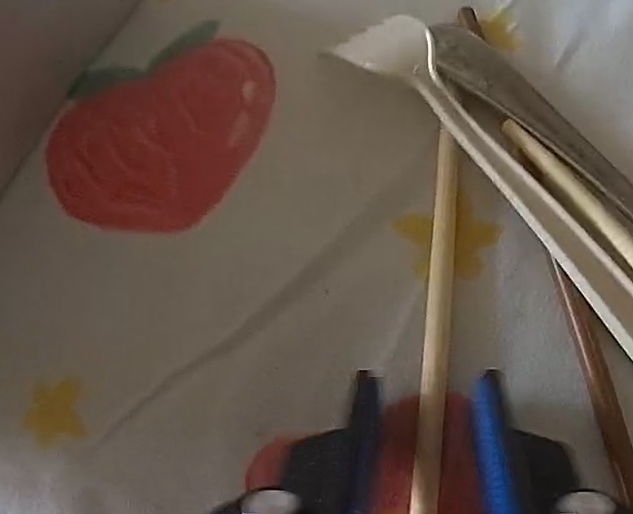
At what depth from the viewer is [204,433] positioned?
0.135 metres

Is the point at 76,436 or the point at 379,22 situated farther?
the point at 379,22

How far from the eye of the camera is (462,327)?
0.440 ft

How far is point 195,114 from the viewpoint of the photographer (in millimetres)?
180

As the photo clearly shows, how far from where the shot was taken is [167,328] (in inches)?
5.84

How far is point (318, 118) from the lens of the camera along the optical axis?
0.556 ft

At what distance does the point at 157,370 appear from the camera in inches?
5.67

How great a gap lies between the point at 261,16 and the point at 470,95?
0.279 ft

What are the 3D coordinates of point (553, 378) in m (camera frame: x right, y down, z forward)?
(0.052, 0.028, 0.125)

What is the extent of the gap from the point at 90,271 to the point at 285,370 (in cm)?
6.5

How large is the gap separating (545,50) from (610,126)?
3.4 centimetres

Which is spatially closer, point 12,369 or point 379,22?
point 12,369

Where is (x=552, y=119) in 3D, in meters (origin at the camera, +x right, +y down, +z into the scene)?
(0.061, -0.037, 0.146)

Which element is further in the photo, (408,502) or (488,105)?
(488,105)

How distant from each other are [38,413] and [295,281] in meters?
0.079

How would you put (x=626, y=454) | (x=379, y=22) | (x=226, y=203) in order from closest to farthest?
(x=626, y=454) → (x=226, y=203) → (x=379, y=22)

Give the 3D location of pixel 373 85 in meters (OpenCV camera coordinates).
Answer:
(0.016, -0.051, 0.171)

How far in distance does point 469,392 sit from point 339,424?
1.16 inches

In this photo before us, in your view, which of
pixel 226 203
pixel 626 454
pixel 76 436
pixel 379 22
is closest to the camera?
pixel 626 454

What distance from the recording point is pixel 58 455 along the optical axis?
0.139m

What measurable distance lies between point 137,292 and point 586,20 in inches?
6.33

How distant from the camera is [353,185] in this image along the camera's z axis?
0.157 m

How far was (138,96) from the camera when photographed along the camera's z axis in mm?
189
